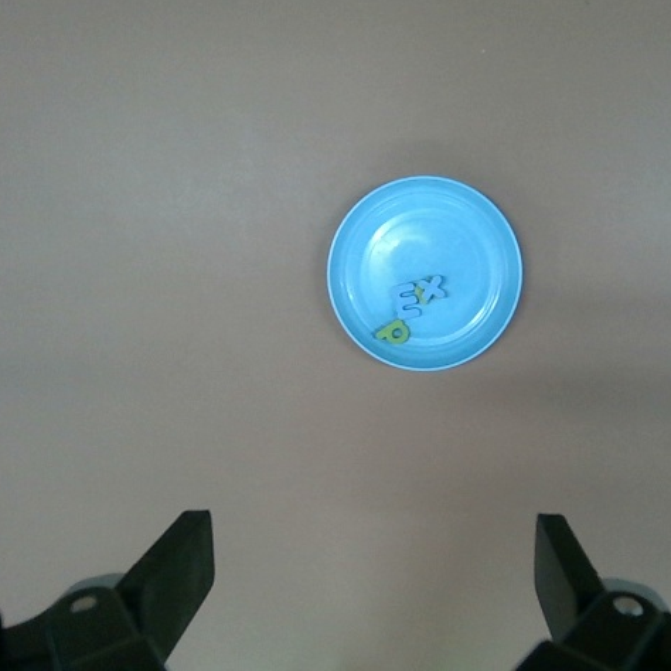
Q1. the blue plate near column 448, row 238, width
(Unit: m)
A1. I'd estimate 0.201 metres.

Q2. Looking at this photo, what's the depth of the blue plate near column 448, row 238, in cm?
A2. Around 57.6 centimetres.

